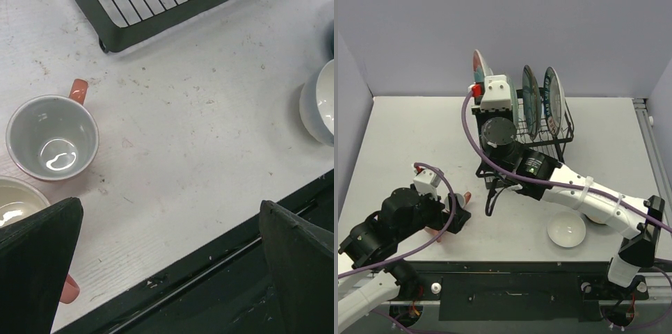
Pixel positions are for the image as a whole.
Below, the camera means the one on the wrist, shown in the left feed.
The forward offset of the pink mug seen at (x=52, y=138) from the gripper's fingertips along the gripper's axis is 13.9 cm.
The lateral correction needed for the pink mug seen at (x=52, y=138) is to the left.
